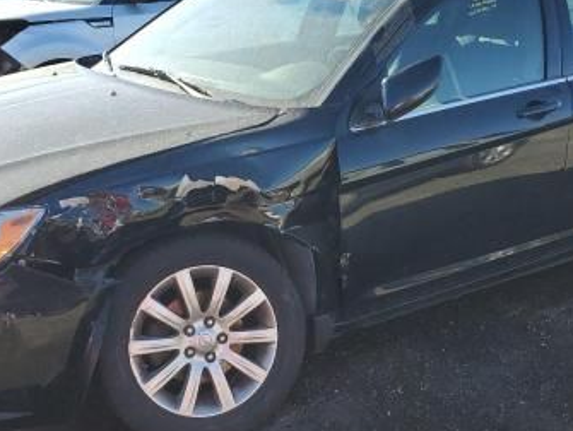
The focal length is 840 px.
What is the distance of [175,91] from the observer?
11.3 ft

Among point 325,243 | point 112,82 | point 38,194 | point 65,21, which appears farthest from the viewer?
point 65,21

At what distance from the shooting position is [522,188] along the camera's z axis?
11.9 ft

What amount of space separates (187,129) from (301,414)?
1.17 meters

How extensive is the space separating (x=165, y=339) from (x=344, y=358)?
108cm

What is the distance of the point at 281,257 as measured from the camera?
9.97 feet

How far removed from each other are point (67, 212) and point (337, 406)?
133cm

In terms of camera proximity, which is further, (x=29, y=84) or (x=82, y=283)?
(x=29, y=84)

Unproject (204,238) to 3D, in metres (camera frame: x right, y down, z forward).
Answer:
(-0.28, 0.08, 2.84)

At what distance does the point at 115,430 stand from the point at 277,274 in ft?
2.73

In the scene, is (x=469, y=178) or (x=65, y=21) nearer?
(x=469, y=178)

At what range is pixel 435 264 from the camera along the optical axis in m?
3.43

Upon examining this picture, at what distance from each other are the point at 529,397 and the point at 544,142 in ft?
3.63

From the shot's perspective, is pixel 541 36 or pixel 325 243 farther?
pixel 541 36

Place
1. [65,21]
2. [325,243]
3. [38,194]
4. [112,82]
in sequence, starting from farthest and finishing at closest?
1. [65,21]
2. [112,82]
3. [325,243]
4. [38,194]

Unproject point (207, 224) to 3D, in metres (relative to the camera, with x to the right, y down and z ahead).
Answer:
(-0.27, 0.03, 2.85)

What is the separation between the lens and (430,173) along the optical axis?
10.8 feet

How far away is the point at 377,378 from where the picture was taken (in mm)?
3481

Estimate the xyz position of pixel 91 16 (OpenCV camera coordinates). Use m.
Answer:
(-1.66, -1.70, 7.31)

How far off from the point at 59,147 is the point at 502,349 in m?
2.11

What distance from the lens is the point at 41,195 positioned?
2.60 m

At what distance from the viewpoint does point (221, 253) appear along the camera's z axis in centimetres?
286

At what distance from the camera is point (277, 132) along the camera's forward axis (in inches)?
118
